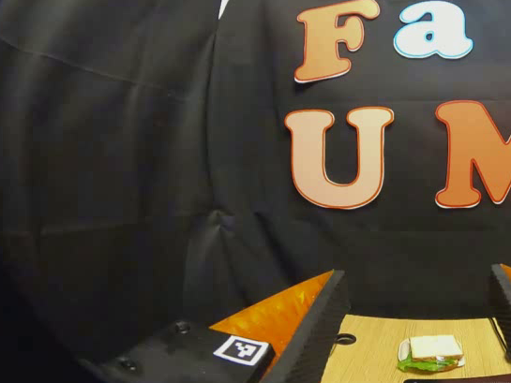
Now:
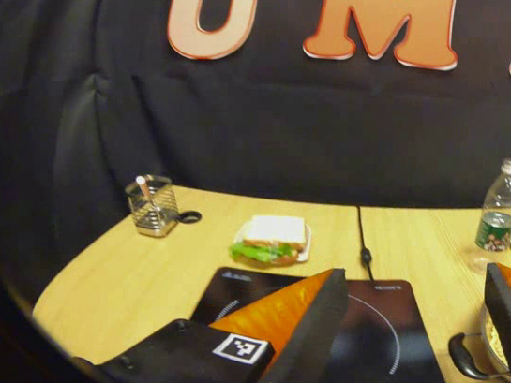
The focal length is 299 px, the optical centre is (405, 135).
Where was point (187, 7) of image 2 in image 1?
[310, 157]
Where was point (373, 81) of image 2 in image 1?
[498, 221]
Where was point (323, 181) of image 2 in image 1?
[458, 302]
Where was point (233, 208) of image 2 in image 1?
[381, 329]
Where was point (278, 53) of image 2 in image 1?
[410, 203]
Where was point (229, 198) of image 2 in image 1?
[374, 321]
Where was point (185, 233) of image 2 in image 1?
[346, 353]
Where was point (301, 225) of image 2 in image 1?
[453, 340]
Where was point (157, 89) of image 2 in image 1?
[285, 229]
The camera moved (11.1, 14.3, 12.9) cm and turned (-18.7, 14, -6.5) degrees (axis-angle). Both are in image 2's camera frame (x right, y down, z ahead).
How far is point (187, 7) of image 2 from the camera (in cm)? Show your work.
Match in image 1: (310, 157)
Lens distortion: too large to triangulate
Depth: about 53.0 cm
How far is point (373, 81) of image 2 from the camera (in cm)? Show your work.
Match in image 1: (498, 221)
Lens distortion: too large to triangulate
Depth: about 64.0 cm
